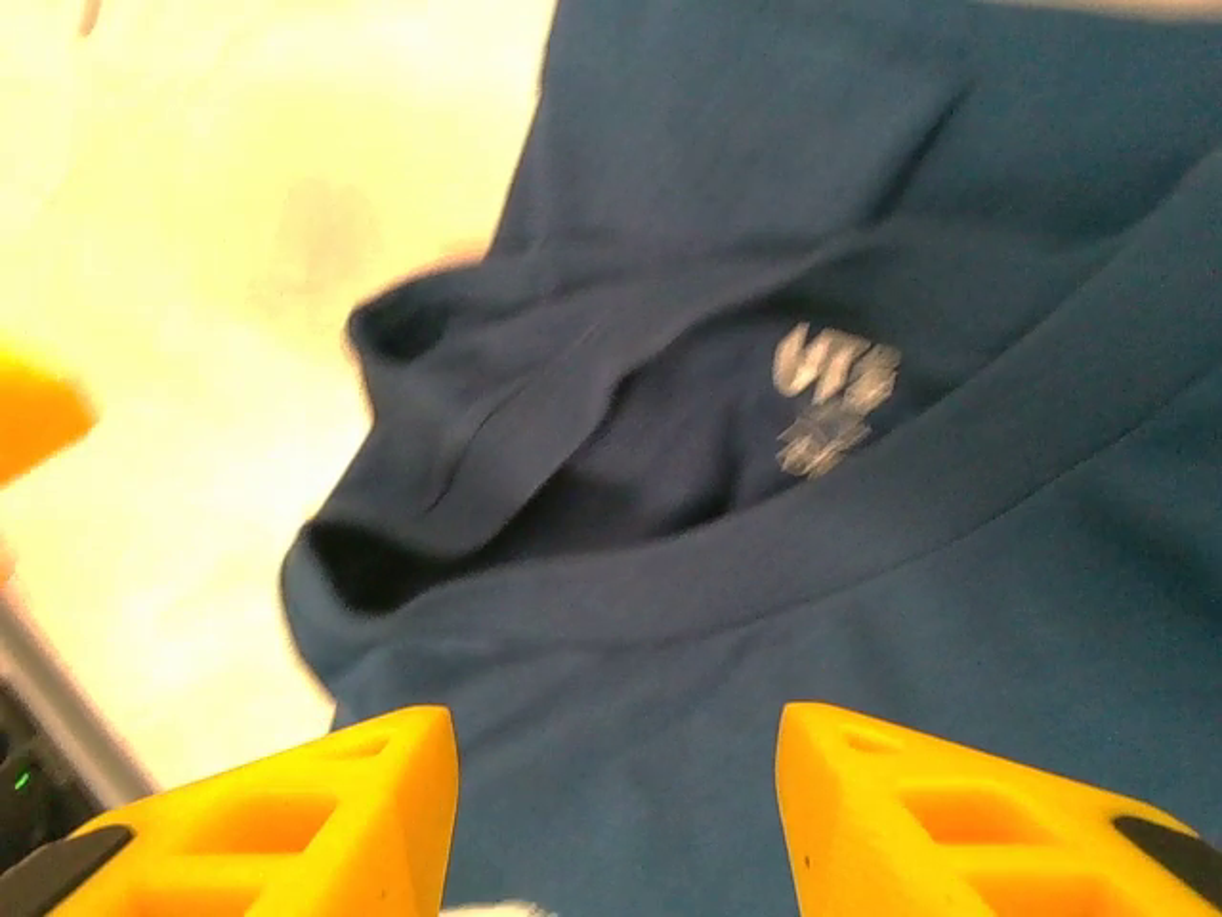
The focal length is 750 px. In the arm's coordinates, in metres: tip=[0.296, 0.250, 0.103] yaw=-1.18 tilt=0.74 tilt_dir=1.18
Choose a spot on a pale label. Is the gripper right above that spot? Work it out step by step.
Pale label: at (833, 402)
Where the gripper would land: (812, 638)
Error right in the picture ≈ 0.005 m
Error up in the picture ≈ 0.049 m
Picture right, in the arm's axes = (cos(yaw), sin(yaw)) = (cos(-1.18), sin(-1.18)) = (0.381, -0.925)
Picture up, in the arm's axes = (-sin(yaw), cos(yaw)) = (0.925, 0.381)
Move = error right × picture right + error up × picture up = 0.005 × (0.381, -0.925) + 0.049 × (0.925, 0.381) = (0.047, 0.014) m
New position = tip + move = (0.296, 0.250) + (0.047, 0.014) = (0.343, 0.264) m
Length of the move = √(0.047² + 0.014²) = 0.049 m
Lined up (within 0.02 m)? 0.049 ≥ 0.02, so no
